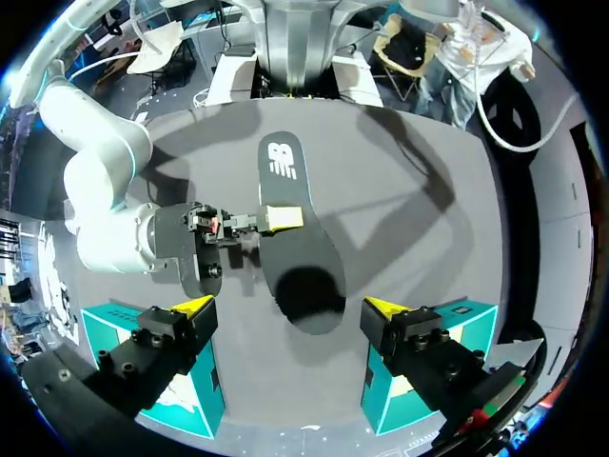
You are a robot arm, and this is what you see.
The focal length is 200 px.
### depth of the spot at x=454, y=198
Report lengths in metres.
0.489 metres

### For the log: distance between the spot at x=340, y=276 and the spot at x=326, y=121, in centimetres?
44.5 centimetres

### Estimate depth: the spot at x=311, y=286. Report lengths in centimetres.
21.7 centimetres

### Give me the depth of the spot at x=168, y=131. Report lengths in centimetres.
47.1 centimetres

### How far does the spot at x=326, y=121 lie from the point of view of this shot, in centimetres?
49.5 centimetres

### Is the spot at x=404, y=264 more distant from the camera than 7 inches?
Yes

